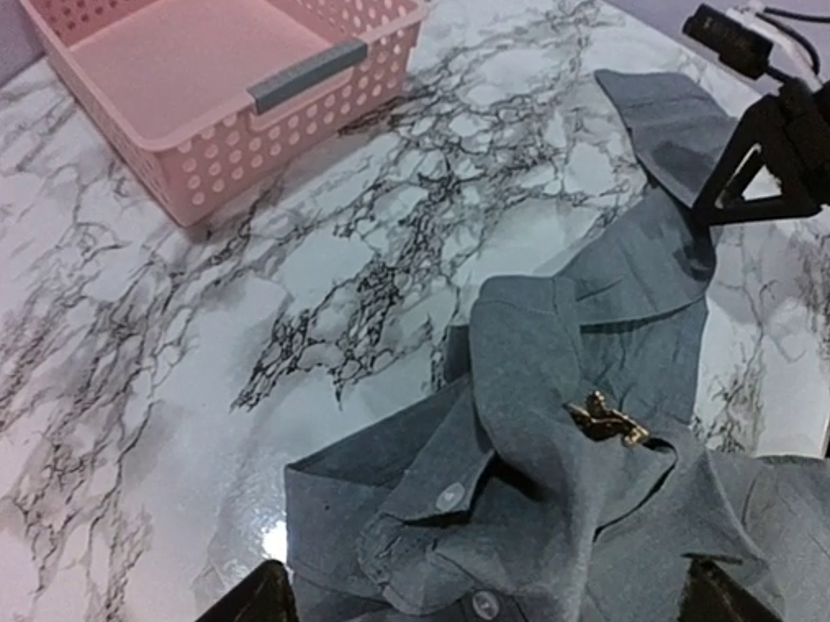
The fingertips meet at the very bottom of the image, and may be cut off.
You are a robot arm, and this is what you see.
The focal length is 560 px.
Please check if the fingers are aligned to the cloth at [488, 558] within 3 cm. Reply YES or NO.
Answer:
NO.
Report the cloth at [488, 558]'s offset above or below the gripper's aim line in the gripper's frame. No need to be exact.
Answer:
Down: 6 cm.
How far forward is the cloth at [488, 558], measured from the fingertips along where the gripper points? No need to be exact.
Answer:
6 cm.
